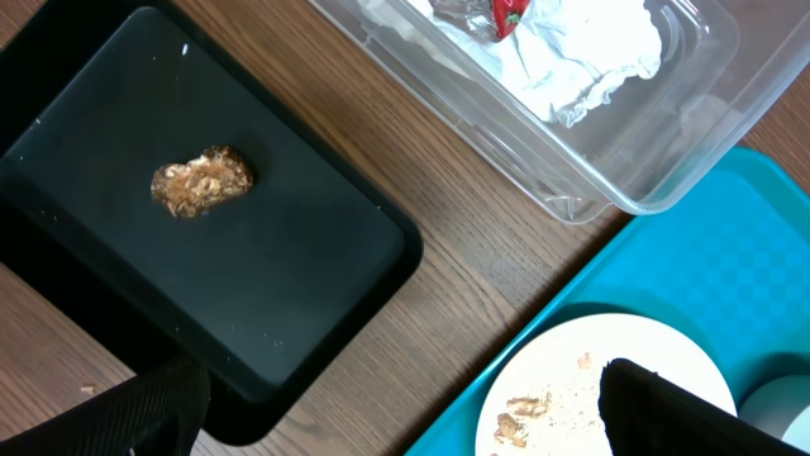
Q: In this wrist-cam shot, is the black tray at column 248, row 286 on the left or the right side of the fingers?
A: Left.
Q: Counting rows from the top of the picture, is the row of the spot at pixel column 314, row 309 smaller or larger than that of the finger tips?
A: Smaller.
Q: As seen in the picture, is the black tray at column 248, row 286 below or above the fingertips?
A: Above.
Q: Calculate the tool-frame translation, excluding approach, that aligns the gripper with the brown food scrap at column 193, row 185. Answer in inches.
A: 5.6 inches left, 0.8 inches down.
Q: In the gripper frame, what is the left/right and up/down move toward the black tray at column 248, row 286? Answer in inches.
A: 4.5 inches left, 3.8 inches down.
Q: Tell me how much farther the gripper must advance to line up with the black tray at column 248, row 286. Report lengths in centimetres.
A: Roughly 17.7 centimetres.
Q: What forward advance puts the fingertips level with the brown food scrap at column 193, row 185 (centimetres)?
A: Roughly 18.6 centimetres.
